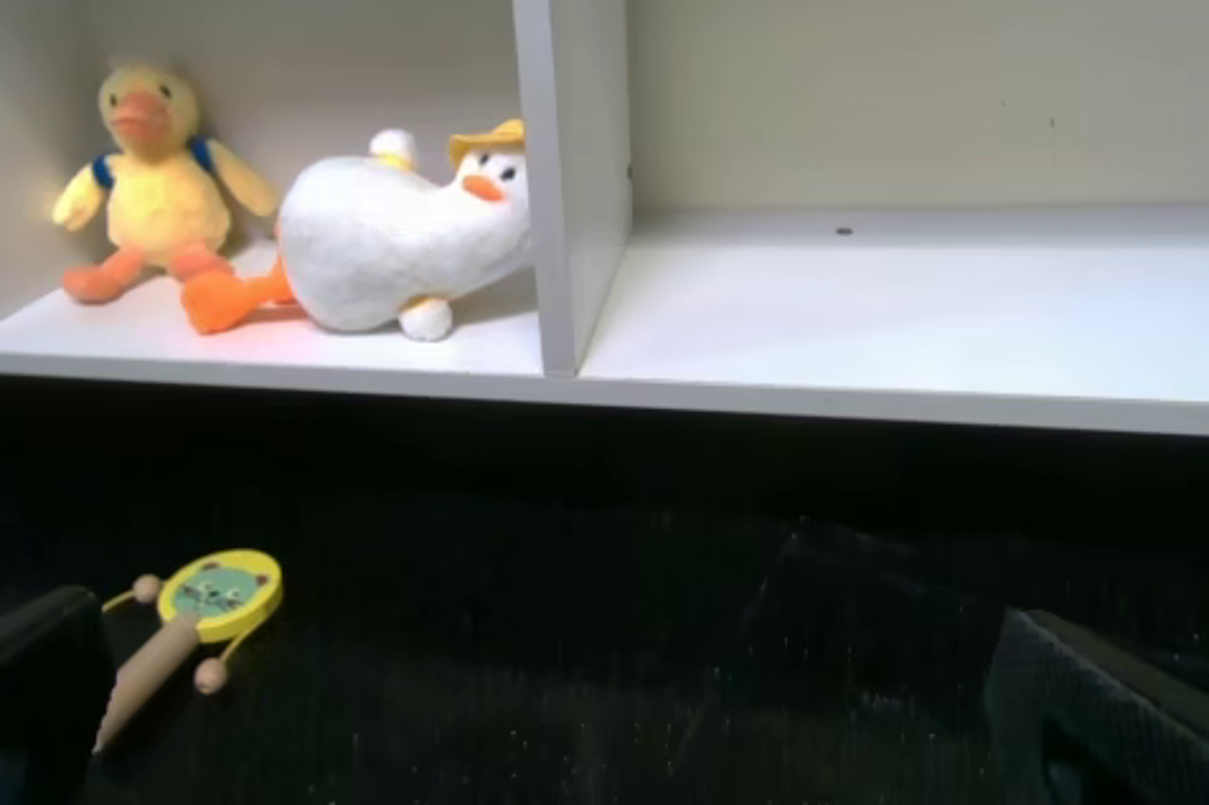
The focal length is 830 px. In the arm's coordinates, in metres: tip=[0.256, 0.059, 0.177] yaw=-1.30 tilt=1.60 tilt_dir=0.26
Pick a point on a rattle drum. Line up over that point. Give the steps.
Rattle drum: pixel (217, 595)
Where the gripper would land: below the picture
Gap right in the picture: about -0.139 m
Gap up in the picture: about 0.182 m
Picture right, in the arm's axes = (cos(yaw), sin(yaw)) = (cos(-1.30), sin(-1.30)) = (0.267, -0.964)
Picture up, in the arm's axes = (-sin(yaw), cos(yaw)) = (0.964, 0.267)
Move = gap right * picture right + gap up * picture up = -0.139 * (0.267, -0.964) + 0.182 * (0.964, 0.267) = (0.138, 0.183) m
New position = tip + move = (0.256, 0.059) + (0.138, 0.183) = (0.394, 0.242) m
Length of the move = sqrt(0.138^2 + 0.183^2) = 0.229 m
Lined up already (within 0.02 m)? 0.229 >= 0.02, so no
